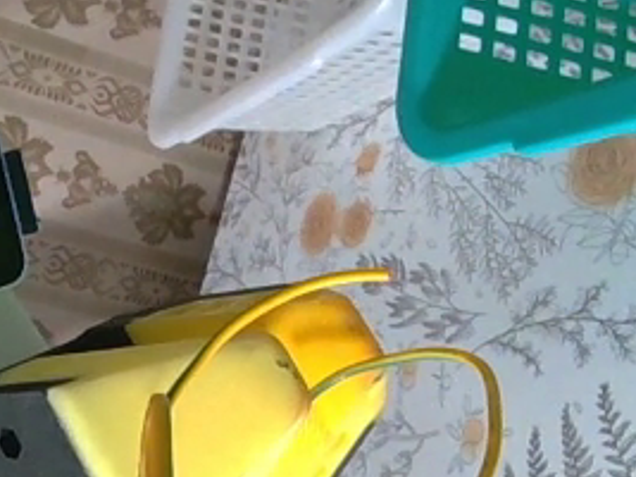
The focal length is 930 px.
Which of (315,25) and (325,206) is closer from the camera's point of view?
(325,206)

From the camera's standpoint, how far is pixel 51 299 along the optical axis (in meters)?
0.729

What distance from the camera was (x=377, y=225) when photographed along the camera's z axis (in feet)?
1.745

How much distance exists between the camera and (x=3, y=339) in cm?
21.5

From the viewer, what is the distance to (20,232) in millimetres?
219

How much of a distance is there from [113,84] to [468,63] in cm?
44.4

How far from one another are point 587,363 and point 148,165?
45.4cm

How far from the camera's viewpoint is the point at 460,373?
447 mm

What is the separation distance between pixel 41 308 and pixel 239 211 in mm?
185

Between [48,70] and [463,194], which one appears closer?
[463,194]

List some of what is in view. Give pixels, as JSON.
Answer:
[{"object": "yellow wire", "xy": [434, 354]}]

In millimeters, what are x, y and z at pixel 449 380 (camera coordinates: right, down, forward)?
(59, 66, 452)

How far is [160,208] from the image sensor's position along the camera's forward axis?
76.7cm

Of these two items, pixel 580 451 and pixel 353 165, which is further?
pixel 353 165

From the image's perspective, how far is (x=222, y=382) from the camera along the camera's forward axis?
5.90 inches

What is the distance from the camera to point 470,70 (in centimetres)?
35.1

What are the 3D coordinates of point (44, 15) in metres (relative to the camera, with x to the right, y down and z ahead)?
(-0.213, -0.174, 0.700)
